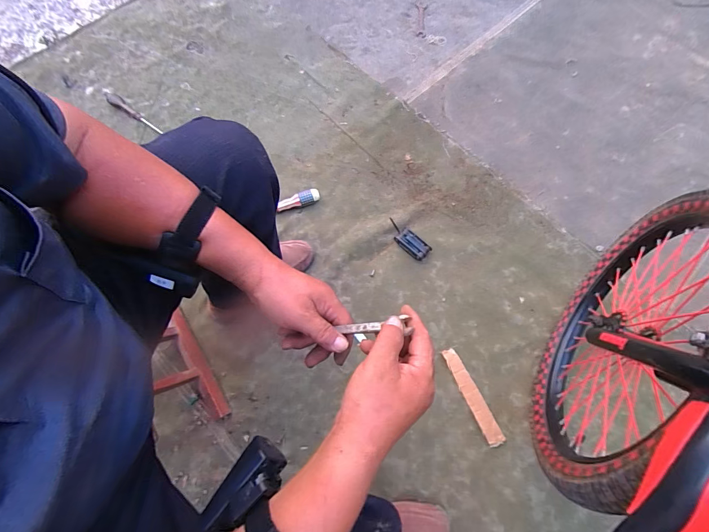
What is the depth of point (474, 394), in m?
0.75
